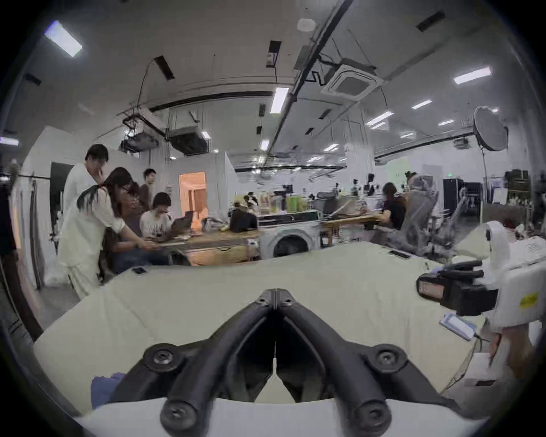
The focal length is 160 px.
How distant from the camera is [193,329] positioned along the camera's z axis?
0.419m

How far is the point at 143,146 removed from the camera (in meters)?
4.131

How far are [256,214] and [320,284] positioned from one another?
0.912m

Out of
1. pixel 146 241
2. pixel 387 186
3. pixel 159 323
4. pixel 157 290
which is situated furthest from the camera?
pixel 387 186

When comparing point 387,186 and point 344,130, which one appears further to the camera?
point 344,130

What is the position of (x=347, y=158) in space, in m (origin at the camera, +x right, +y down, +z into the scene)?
(3.268, -2.668, 6.373)

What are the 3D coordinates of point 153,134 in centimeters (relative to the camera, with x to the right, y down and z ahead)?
(-426.0, -303.1, 423.5)

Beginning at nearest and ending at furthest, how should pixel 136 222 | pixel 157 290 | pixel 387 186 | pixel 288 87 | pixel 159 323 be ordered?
pixel 159 323 → pixel 157 290 → pixel 136 222 → pixel 387 186 → pixel 288 87

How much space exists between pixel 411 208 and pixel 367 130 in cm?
666.0

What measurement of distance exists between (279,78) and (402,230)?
4508 mm

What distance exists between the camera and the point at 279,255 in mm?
1510

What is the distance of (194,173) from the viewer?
5.784 metres

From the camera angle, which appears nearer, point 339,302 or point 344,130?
point 339,302

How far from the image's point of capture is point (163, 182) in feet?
16.461

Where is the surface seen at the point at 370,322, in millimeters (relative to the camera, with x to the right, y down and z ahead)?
(307, 329, 384)

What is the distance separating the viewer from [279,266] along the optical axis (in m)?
0.987

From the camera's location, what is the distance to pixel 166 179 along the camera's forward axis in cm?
518.3

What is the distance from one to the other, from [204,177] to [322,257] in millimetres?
6112

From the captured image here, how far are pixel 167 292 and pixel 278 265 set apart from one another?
0.669 meters

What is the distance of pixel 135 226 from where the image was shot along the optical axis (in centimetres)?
125.4

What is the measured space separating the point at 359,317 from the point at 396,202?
1.523m

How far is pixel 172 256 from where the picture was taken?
1.353 m

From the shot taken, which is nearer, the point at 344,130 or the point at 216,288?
the point at 216,288
